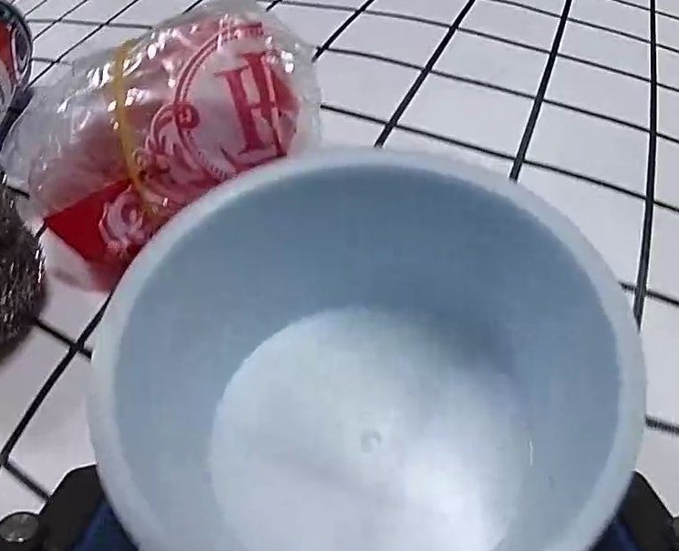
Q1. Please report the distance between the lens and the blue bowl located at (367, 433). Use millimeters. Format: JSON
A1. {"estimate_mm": 108}

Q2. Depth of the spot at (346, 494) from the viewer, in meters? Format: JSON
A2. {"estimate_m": 0.102}

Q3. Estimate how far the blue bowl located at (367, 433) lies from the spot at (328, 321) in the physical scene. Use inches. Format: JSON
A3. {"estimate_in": 1.0}

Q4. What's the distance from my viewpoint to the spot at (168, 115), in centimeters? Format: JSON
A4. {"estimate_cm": 13.0}

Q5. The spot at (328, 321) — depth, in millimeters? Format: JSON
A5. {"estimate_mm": 119}

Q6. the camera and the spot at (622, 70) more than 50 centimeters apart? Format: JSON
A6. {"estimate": false}

